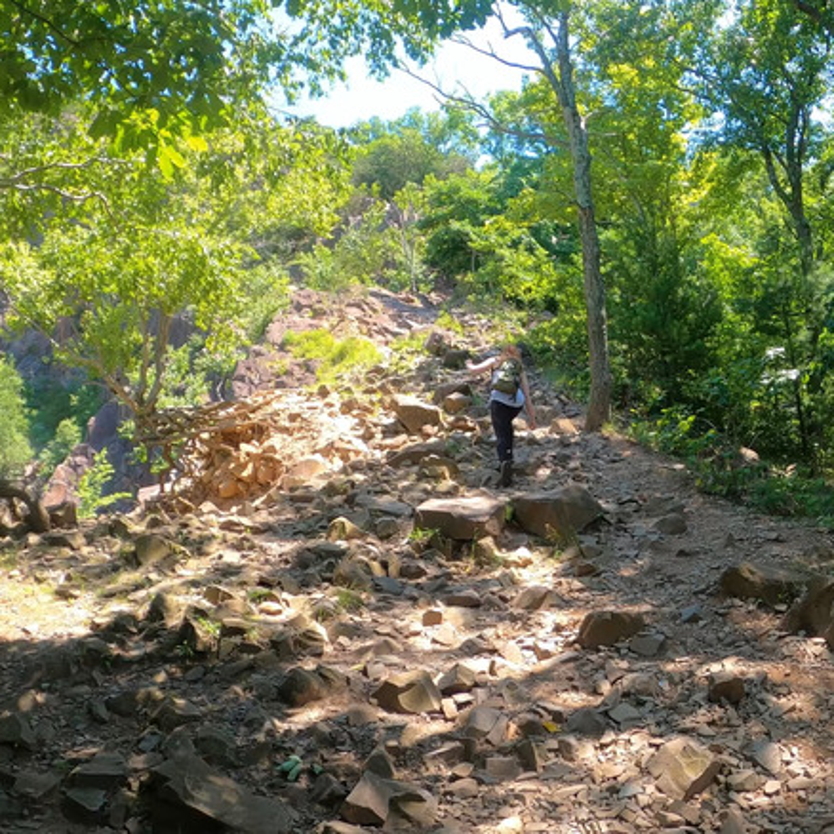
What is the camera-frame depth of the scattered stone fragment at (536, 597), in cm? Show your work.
Opposite edges: (511, 604), (557, 592)
Real size parallel to the image plane ≈ 32.7 cm
Apparent size = sqrt((557 - 511)^2 + (604 - 592)^2) = 48 px
Focal length ≈ 990 px
Distance from the camera = focal length * real size / apparent size = 990 * 32.7 / 48 = 674.4 cm
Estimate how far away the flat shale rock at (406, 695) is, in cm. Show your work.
Opposite edges: (372, 695), (441, 695)
Real size parallel to the image plane ≈ 35.8 cm
Apparent size = 441 - 372 = 69 px
Distance from the camera = focal length * real size / apparent size = 990 * 35.8 / 69 = 513.7 cm
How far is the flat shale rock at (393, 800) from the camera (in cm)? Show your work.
Opposite edges: (341, 804), (436, 813)
Real size parallel to the image plane ≈ 38.7 cm
Apparent size = sqrt((436 - 341)^2 + (813 - 804)^2) = 95 px
Distance from the camera = focal length * real size / apparent size = 990 * 38.7 / 95 = 403.3 cm
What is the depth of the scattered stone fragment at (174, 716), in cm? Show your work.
Opposite edges: (153, 722), (198, 707)
Real size parallel to the image plane ≈ 22.5 cm
Apparent size = sqrt((198 - 153)^2 + (722 - 707)^2) = 47 px
Distance from the camera = focal length * real size / apparent size = 990 * 22.5 / 47 = 473.9 cm
